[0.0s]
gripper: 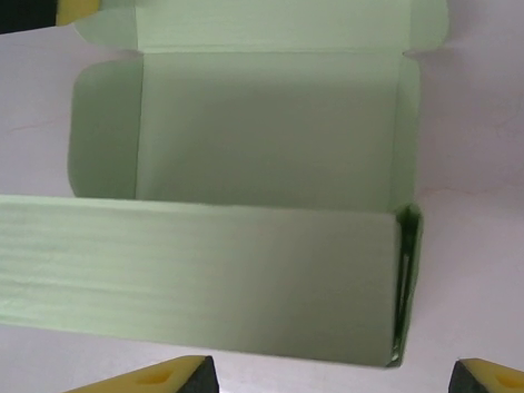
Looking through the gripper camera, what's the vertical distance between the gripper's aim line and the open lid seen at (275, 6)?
Jog 7.1 centimeters up.

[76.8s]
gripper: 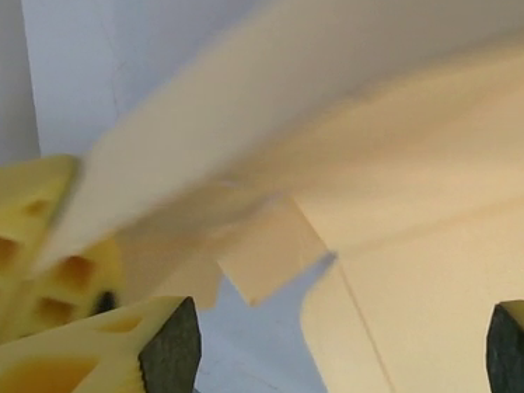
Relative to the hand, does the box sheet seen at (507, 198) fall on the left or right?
The box sheet seen at (507, 198)? right.

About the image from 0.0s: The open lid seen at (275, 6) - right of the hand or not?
No

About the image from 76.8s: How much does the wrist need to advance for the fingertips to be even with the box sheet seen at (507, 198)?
About 10.9 centimeters.

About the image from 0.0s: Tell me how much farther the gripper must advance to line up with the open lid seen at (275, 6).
About 18.2 centimeters, forward only.

